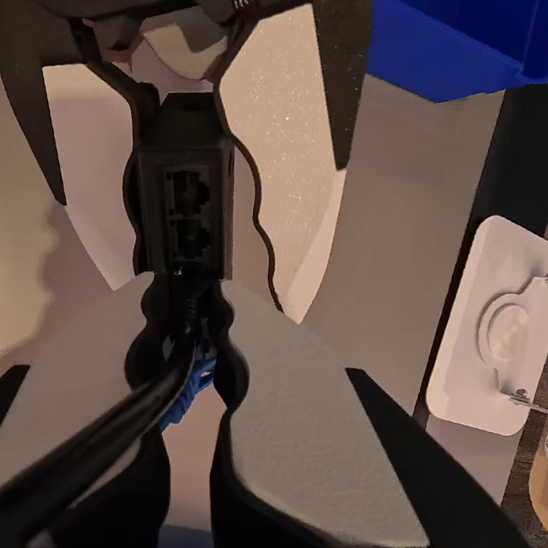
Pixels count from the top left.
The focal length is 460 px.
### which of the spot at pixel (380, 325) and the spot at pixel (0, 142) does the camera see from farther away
the spot at pixel (380, 325)

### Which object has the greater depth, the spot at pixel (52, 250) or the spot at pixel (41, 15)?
the spot at pixel (52, 250)

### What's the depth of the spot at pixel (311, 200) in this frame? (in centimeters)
14.0cm

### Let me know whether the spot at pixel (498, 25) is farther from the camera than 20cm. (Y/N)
Y

